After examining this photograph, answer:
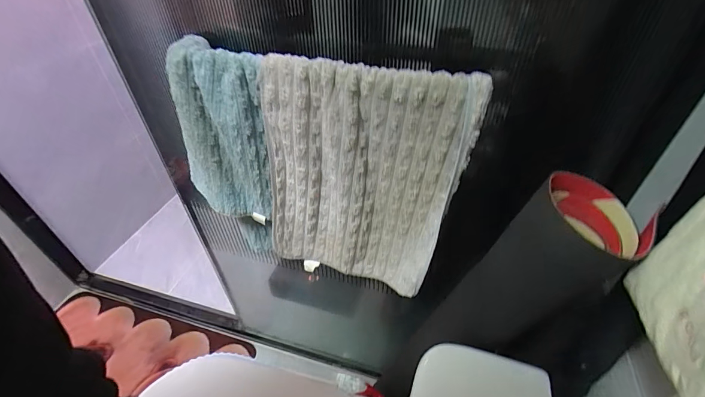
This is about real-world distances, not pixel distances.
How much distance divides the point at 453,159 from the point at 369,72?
0.535ft

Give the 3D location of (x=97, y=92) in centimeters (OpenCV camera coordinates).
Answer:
(-103.5, -43.1, 140.8)

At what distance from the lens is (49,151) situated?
1.460 m

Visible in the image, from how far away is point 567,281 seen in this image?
1.389 ft

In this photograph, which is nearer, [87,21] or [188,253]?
[87,21]

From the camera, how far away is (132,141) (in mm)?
1524

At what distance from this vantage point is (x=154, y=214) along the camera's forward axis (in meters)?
1.679

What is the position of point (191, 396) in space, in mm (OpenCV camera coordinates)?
(-347, 427, 743)

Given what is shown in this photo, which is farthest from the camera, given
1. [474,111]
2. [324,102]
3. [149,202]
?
[149,202]

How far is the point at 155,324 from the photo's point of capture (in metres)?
1.323

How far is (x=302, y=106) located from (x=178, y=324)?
120.6 cm

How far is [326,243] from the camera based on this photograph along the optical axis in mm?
668

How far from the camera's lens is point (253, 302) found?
3.832 ft

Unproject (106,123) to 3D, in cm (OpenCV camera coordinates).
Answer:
(-104.5, -31.8, 147.2)

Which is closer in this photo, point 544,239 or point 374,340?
point 544,239

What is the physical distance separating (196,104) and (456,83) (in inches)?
15.10

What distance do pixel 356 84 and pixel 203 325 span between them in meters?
1.213

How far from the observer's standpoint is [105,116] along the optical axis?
1457 mm

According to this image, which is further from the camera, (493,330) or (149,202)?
(149,202)

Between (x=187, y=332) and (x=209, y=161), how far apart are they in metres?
0.996

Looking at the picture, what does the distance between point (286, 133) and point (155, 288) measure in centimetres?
128.6

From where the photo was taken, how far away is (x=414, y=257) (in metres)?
0.610

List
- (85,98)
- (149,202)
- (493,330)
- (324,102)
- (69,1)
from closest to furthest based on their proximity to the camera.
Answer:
(324,102)
(493,330)
(69,1)
(85,98)
(149,202)
